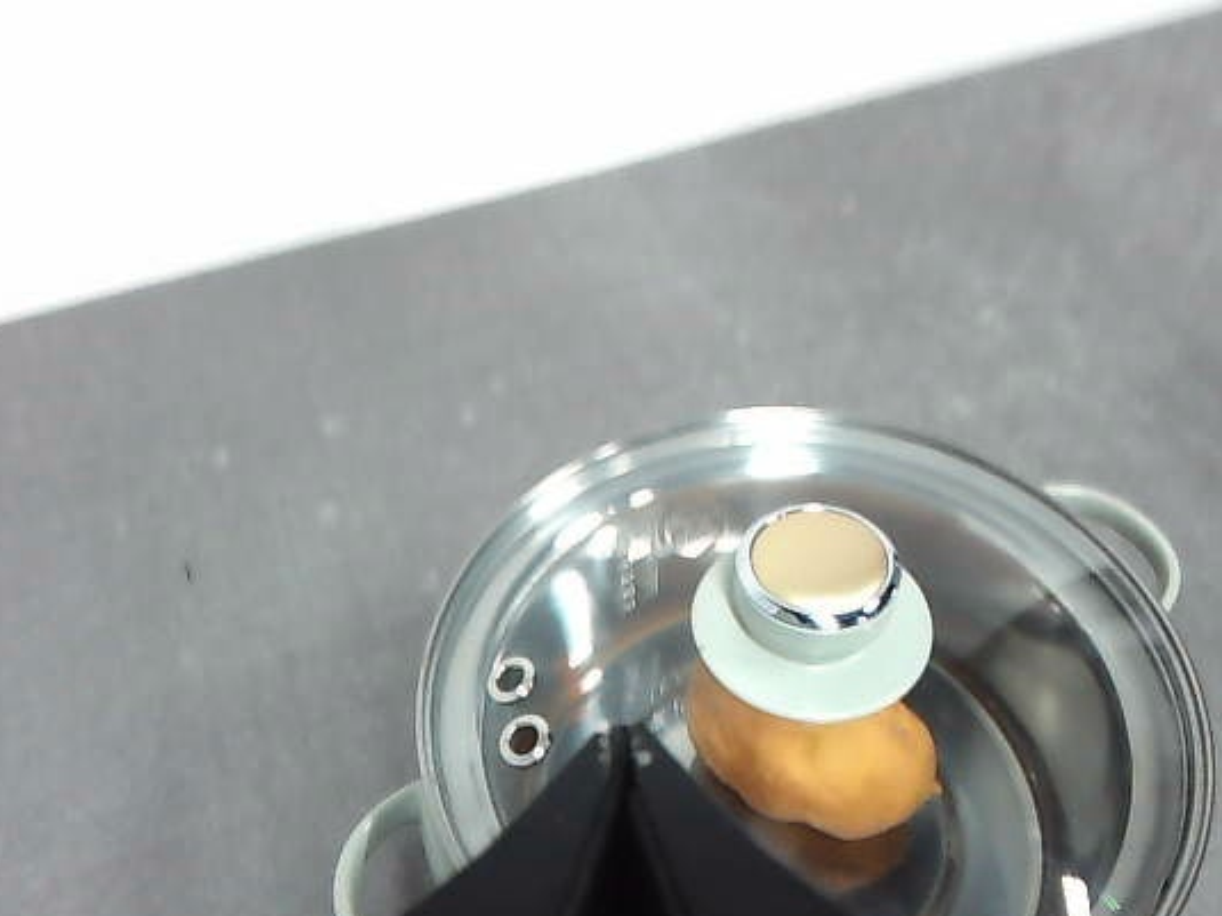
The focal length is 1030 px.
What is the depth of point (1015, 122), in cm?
82.4
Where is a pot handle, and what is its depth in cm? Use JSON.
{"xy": [400, 812], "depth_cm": 33.4}
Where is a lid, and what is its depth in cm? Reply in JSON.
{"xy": [1058, 844], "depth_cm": 37.6}
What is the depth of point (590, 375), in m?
0.648
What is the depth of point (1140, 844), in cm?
30.7
